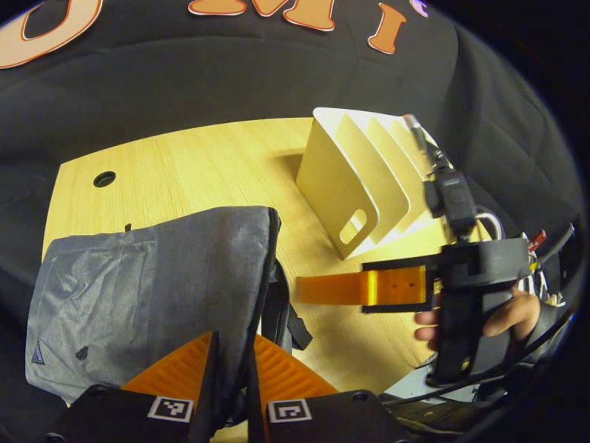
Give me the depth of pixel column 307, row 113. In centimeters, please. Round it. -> roughly 67cm
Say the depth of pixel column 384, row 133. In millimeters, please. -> roughly 439mm
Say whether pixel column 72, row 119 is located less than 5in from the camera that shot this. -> no
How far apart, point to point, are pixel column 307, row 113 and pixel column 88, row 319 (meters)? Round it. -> roughly 0.78m
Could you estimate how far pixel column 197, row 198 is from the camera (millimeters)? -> roughly 408mm
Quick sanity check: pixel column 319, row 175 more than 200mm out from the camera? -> yes
